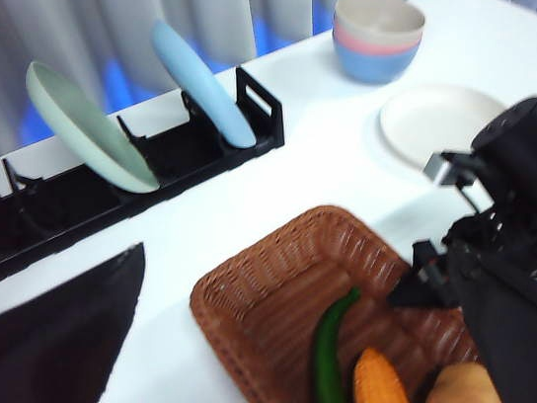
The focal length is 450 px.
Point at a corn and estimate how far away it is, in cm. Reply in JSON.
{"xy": [380, 377], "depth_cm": 38.4}
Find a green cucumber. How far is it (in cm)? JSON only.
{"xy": [330, 350], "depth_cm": 41.8}
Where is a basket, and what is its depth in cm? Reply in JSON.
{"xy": [262, 303], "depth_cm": 47.8}
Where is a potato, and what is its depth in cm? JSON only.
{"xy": [464, 385], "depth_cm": 35.4}
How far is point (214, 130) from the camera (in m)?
0.60
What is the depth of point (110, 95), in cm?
75.3
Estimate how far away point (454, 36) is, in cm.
91.4
